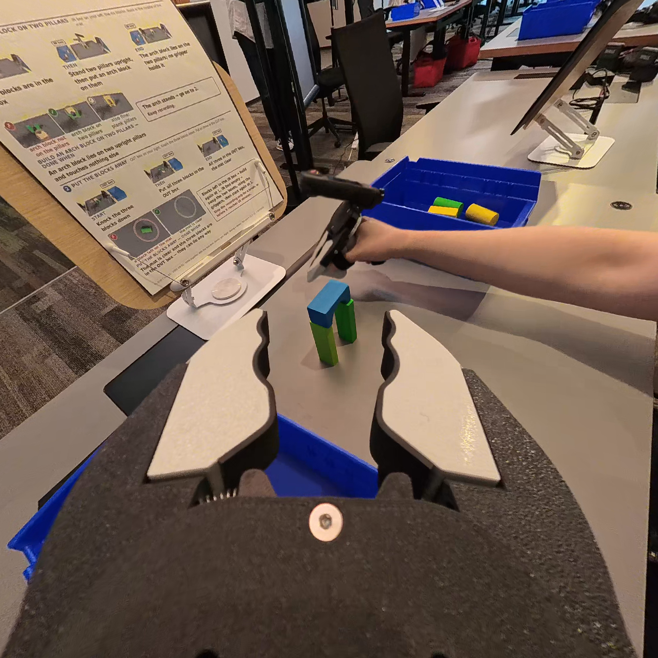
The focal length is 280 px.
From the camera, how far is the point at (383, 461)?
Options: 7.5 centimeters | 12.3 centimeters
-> 7.5 centimeters
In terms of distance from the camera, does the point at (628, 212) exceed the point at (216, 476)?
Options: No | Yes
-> Yes
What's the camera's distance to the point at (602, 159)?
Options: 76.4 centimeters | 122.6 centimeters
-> 76.4 centimeters
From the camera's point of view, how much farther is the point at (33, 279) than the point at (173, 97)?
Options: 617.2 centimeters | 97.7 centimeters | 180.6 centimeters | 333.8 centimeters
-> 180.6 centimeters
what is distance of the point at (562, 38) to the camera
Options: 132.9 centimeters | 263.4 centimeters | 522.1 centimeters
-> 132.9 centimeters
